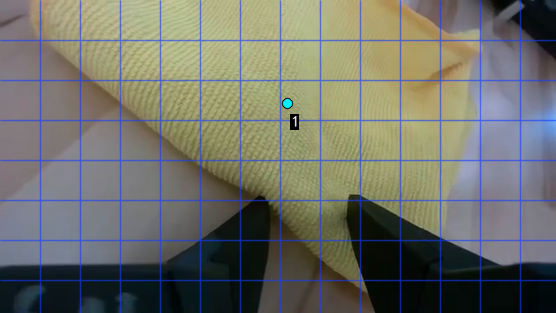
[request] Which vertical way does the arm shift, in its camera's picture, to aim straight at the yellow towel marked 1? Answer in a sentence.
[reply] In the wrist camera image, pointing straight at the yellow towel marked 1 requires the gripper to move up.
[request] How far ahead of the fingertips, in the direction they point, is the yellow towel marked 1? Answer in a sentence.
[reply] Projected onto the approach axis, the distance from the fingertips to the yellow towel marked 1 comes to 6 millimeters.
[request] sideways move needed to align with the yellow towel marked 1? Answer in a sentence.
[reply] The TCP must translate sideways to align with the yellow towel marked 1, by 8 millimeters to the left.
